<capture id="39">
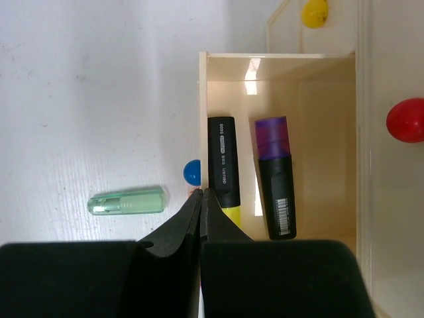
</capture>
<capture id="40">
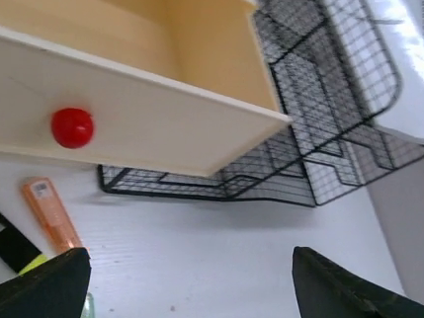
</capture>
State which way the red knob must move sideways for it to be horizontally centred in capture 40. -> right
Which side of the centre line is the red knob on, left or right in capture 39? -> right
